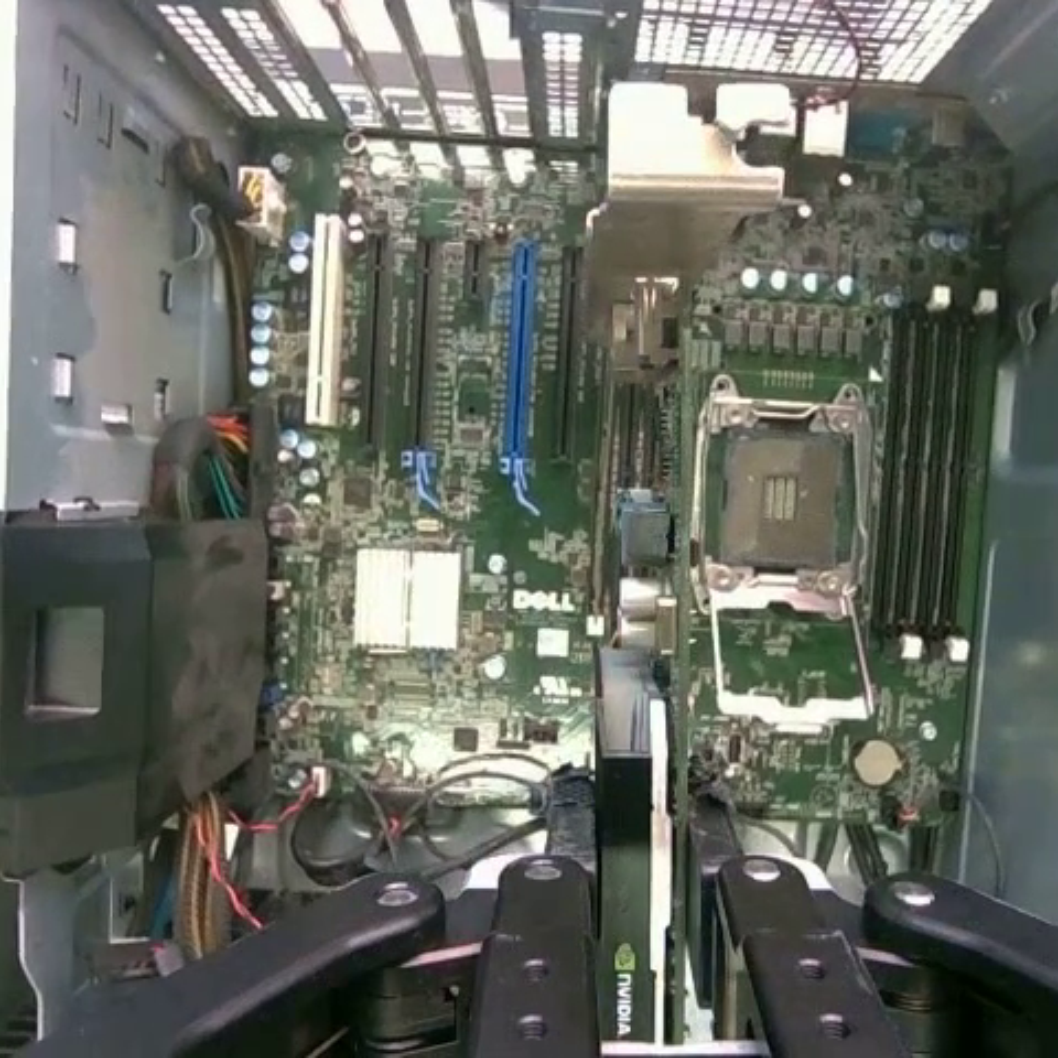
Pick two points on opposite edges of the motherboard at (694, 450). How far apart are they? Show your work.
Real span ≈ 30.5 cm
Endpoints: (280, 422), (986, 471)
Span in the image = sqrt((986 - 280)^2 + (471 - 422)^2) = 708 px
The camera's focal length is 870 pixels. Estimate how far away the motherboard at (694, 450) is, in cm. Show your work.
Distance = focal length * real span / span in the image = 870 * 30.5 / 708 = 37.5 cm
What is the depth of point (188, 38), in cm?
28.7
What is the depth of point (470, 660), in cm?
37.7
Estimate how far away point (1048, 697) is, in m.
0.322
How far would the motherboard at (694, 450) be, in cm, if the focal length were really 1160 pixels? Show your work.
Distance = focal length * real span / span in the image = 1160 * 30.5 / 708 = 50.0 cm
